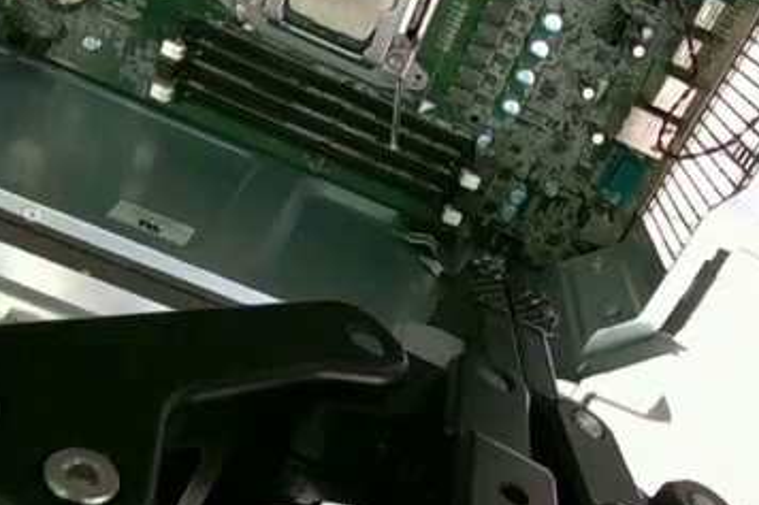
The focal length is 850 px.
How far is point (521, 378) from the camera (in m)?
0.128
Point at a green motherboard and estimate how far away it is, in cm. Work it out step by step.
Location: (448, 39)
Opposite edges: (62, 66), (706, 66)
Size in pixels = 706 − 62 = 644 px
Real size ≈ 29.6 cm
Distance from the camera = focal length × real size / size in pixels = 850 × 29.6 / 644 = 39.1 cm
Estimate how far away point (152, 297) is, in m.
0.290
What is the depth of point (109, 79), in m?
0.401
